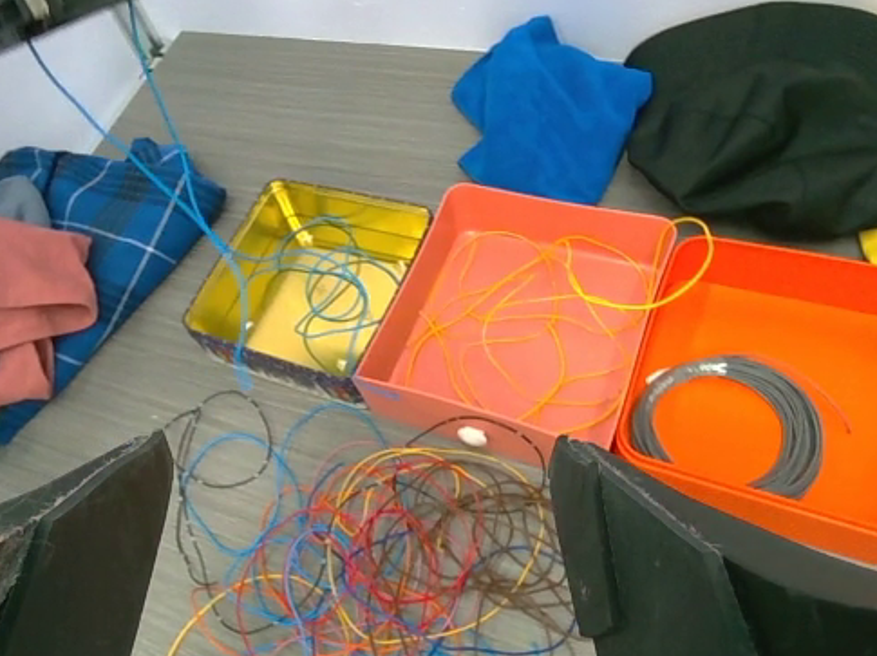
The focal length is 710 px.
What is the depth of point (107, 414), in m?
0.63
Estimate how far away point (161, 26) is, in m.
0.91
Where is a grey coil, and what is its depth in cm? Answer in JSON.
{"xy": [794, 470], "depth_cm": 46.1}
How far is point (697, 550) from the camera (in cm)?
8.8
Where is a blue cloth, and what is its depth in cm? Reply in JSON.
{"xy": [554, 109], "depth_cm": 62.1}
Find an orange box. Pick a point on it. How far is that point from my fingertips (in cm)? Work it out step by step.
Where the fingertips would meet: pixel (360, 460), depth ~ 14.9 cm
Orange box: pixel (489, 331), depth ~ 57.8 cm
Ahead = object depth - fingertip depth = 57.8 - 14.9 = 42.9 cm
Right of the fingertips ~ 9.7 cm
Down from the fingertips ~ -5.3 cm
Total distance = sqrt(ahead**2 + right**2 + down**2) = sqrt(42.9**2 + 9.7**2 + (-5.3)**2) = 44.3 cm
